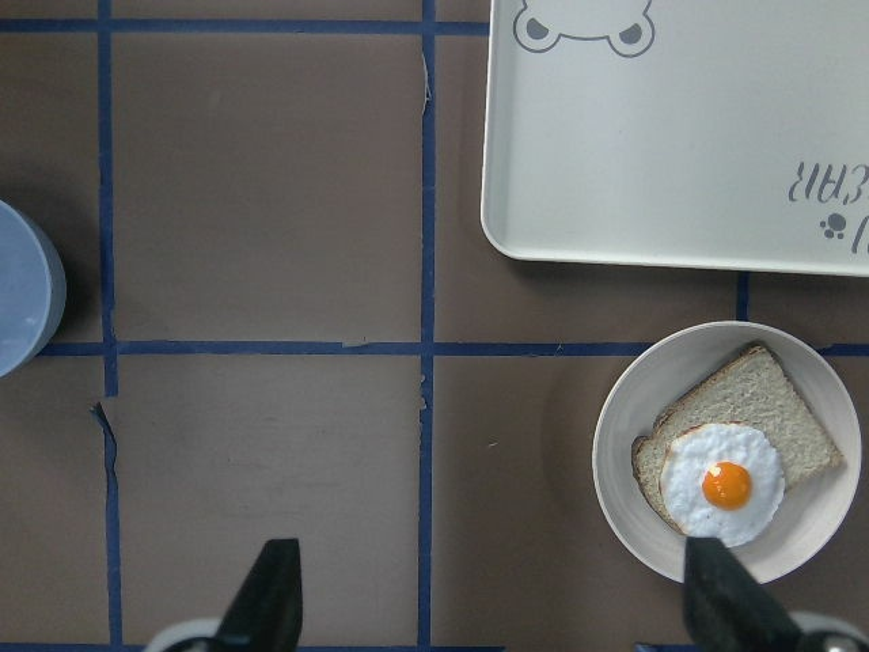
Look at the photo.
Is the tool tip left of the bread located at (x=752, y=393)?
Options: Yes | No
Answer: Yes
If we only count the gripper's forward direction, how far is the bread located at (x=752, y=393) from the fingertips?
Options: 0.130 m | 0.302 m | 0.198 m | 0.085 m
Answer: 0.302 m
